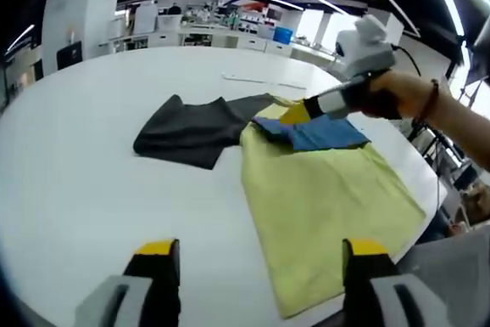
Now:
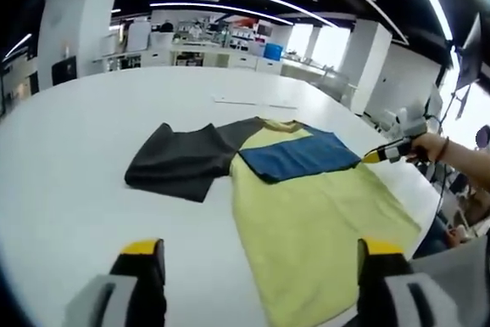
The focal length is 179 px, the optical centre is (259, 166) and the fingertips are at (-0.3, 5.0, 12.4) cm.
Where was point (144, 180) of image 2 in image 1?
[153, 148]
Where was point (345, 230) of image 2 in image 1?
[352, 207]
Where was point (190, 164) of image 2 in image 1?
[200, 133]
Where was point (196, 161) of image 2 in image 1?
[206, 131]
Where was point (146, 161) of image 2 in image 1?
[155, 130]
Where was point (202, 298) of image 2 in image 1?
[210, 270]
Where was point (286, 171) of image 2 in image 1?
[296, 144]
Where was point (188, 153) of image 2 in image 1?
[198, 123]
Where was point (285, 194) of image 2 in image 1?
[294, 167]
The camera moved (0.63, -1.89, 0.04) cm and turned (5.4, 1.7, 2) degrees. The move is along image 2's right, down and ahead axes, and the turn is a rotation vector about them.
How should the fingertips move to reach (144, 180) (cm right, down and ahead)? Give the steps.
Same point in image 1: (153, 148)
Lens distortion: too large to triangulate
Depth: about 21.9 cm
Right of the camera: about -16.6 cm
Down from the camera: about 2.0 cm
From the fingertips = (right, down, depth) - fingertips = (-16.6, 2.0, 21.9) - (-0.3, 5.0, 12.4) = (-16.3, -3.0, 9.5) cm
Between the fingers? no
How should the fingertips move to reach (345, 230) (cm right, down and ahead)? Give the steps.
Same point in image 1: (352, 207)
Lens distortion: too large to triangulate
Depth: about 23.7 cm
Right of the camera: about 13.1 cm
Down from the camera: about 9.7 cm
From the fingertips = (right, down, depth) - fingertips = (13.1, 9.7, 23.7) - (-0.3, 5.0, 12.4) = (13.4, 4.7, 11.3) cm
Between the fingers? no
